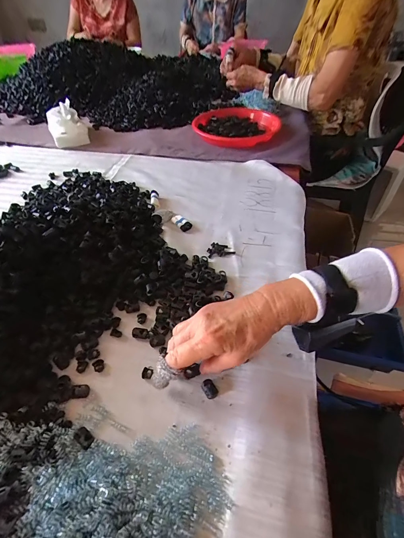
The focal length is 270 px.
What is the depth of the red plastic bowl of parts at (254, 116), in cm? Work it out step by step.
Edges: (191, 126), (281, 126)
Physical size ≈ 23.3 cm
Apparent size = 281 - 191 = 90 px
Distance = focal length * physical size / apparent size = 270 * 23.3 / 90 = 69.9 cm
